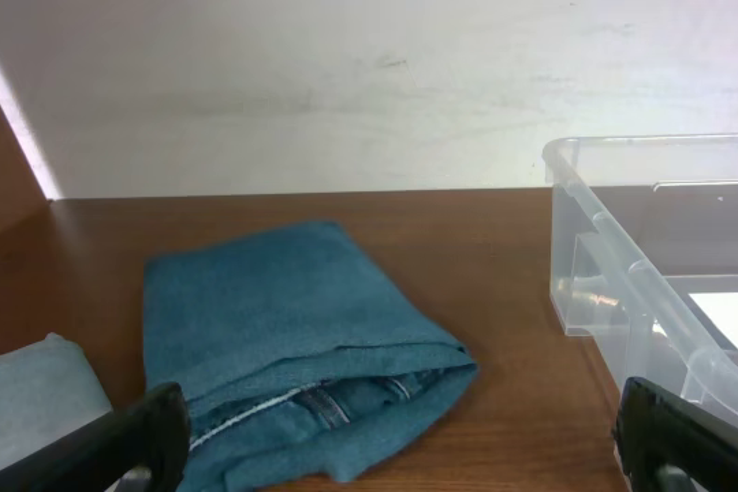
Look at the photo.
| sideways move to the pale grey cloth located at <37, 395> | Left by 0.226 metres |
| forward distance from the jaw tips along the approach axis to the pale grey cloth located at <37, 395> | 0.130 metres |
| required lateral move for the blue cloth located at <319, 373> | Left |
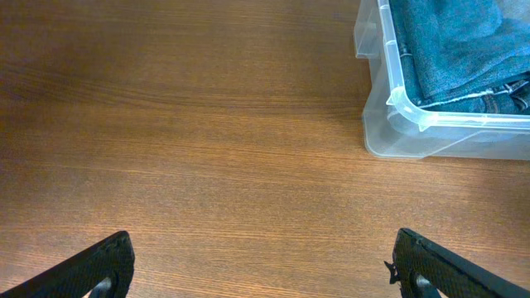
| sideways move to the blue cloth located at <464, 45> | Right by 0.213 metres |
| forward distance from the jaw tips along the approach axis to the blue cloth located at <464, 45> | 0.234 metres |
